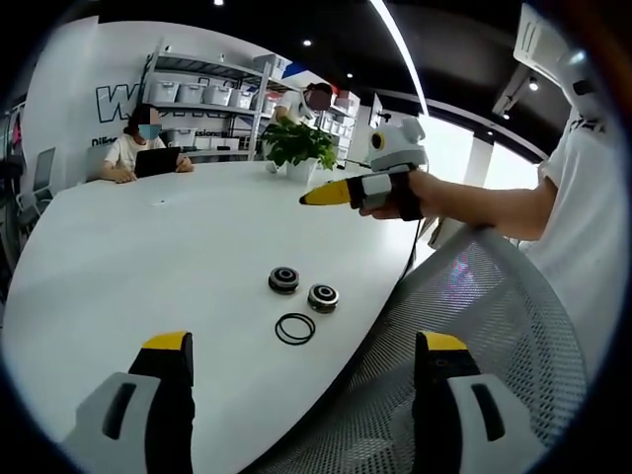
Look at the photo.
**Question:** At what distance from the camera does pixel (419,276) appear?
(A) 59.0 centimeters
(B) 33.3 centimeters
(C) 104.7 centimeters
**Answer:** (B)

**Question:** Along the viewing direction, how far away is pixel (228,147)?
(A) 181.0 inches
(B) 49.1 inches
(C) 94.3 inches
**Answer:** (C)

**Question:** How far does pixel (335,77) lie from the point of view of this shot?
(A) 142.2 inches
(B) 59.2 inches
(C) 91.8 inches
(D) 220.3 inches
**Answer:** (A)

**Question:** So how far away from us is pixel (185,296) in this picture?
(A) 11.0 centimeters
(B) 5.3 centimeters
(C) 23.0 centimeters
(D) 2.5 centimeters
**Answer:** (C)

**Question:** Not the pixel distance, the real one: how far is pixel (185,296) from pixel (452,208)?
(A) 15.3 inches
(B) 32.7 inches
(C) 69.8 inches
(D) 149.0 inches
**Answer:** (A)

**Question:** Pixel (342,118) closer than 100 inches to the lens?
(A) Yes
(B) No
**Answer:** (B)

